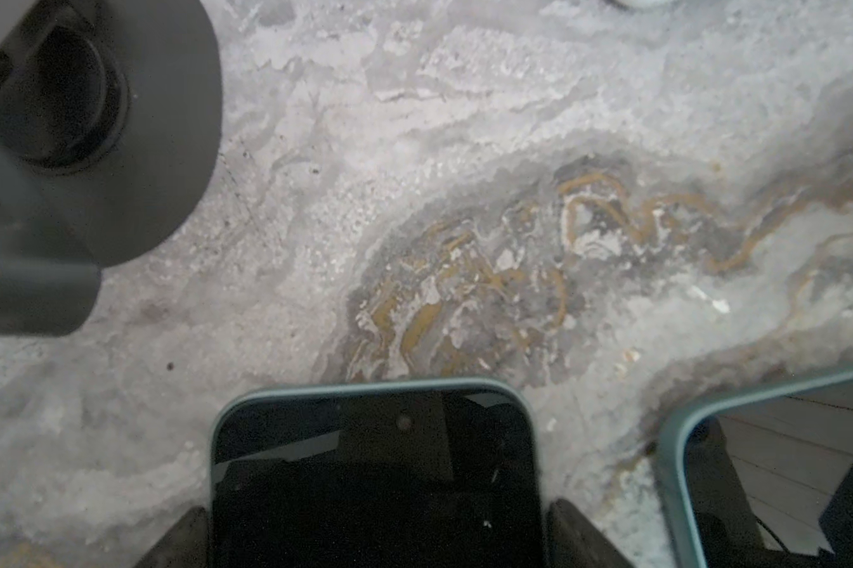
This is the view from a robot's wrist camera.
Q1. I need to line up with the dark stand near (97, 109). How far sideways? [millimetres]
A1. 68 millimetres left

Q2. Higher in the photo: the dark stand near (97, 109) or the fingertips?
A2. the dark stand near (97, 109)

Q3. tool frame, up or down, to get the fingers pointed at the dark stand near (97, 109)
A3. up

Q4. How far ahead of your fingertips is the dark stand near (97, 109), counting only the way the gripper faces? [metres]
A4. about 0.052 metres

